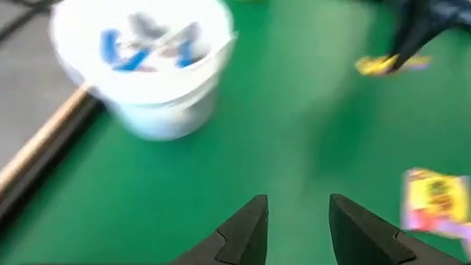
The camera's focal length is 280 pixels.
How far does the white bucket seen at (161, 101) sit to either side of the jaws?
left: 113 millimetres
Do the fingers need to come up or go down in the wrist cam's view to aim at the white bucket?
up
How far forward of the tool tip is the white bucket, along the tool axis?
around 157 millimetres
